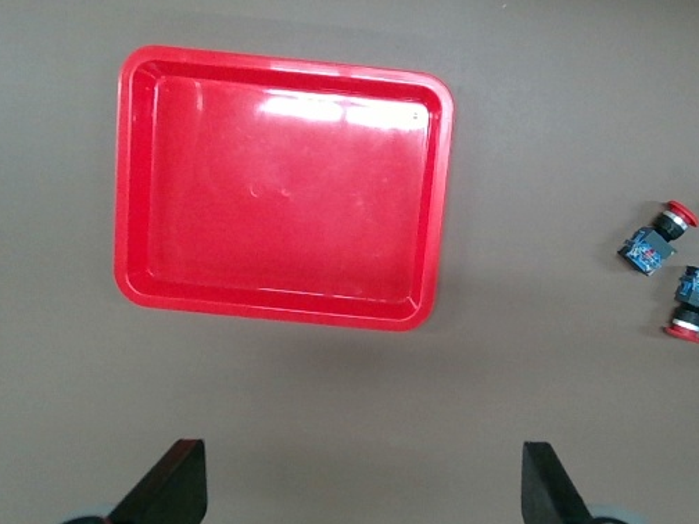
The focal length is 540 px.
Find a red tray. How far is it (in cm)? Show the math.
Position in the image: (285, 189)
Endpoints: (116, 173), (444, 205)
Apparent size = sqrt((444 - 116)^2 + (205 - 173)^2) = 330 px
Physical size: about 33.3 cm
Depth = focal length * physical size / apparent size = 540 * 33.3 / 330 = 54.5 cm
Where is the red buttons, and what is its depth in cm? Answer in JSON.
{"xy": [656, 233], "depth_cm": 55.4}
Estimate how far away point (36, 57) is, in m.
0.55
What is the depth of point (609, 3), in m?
0.55
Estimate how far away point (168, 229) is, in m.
0.57
